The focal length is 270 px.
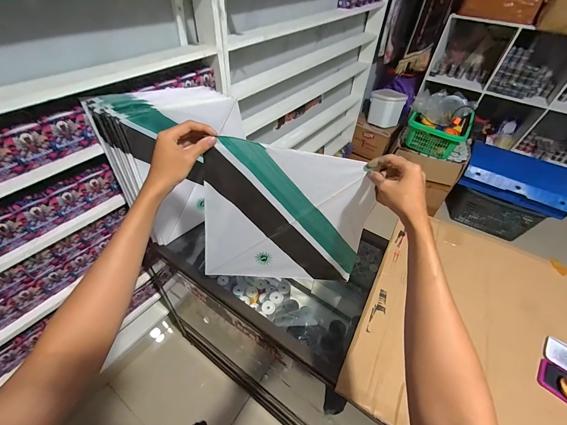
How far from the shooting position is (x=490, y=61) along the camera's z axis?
2.149 meters

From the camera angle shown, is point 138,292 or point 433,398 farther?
point 138,292

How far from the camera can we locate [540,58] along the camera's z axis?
1.890 meters

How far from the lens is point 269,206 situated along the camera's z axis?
546 millimetres

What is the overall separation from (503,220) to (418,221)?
2.095m

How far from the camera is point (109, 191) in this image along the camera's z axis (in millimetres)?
793

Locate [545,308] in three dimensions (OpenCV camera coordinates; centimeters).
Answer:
(67.1, 24.5, 68.8)

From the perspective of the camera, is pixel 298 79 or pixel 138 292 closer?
pixel 138 292

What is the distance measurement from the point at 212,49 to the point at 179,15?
0.116 m

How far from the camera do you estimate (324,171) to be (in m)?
0.503

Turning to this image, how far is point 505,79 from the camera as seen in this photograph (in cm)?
190.0

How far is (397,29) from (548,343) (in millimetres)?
1992

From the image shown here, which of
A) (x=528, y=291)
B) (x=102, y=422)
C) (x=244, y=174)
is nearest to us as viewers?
(x=244, y=174)

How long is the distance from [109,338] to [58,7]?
27.73 inches

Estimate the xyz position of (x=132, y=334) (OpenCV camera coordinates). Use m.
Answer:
(-0.675, 0.547, 1.201)

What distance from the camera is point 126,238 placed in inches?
14.99

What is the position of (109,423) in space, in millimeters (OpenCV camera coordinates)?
(-878, 1066, 1356)

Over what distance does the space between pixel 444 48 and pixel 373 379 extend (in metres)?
2.548

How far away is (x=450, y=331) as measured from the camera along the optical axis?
1.026ft

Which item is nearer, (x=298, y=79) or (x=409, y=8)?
(x=298, y=79)

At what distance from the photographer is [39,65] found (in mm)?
692

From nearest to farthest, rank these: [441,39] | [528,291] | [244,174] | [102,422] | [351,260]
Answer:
1. [244,174]
2. [351,260]
3. [528,291]
4. [102,422]
5. [441,39]

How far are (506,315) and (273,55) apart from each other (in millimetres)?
1225
